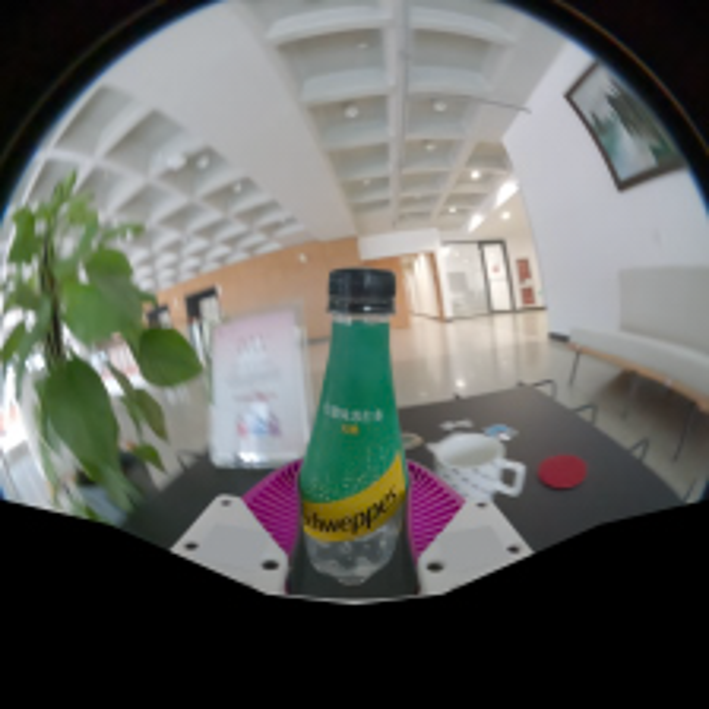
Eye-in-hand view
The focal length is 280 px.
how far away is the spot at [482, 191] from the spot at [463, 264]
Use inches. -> 82.4 in
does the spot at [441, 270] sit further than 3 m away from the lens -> yes
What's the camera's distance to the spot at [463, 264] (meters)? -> 6.321 m
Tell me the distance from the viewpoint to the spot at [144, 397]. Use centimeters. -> 59.4 cm
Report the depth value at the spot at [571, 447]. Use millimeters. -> 347 mm
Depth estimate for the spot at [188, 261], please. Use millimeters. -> 5916 mm
